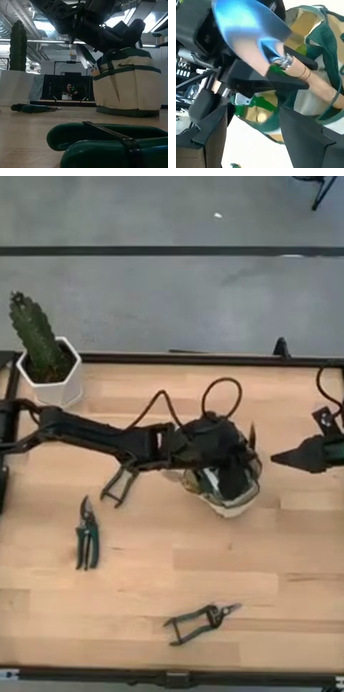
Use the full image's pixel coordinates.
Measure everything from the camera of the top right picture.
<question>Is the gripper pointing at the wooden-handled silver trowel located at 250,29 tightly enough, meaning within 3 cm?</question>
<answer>No</answer>
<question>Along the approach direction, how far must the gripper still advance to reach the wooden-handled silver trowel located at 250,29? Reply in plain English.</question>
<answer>Counting only the direction the gripper points, the wooden-handled silver trowel located at 250,29 is ahead of the jaw tips by 3.7 cm.</answer>
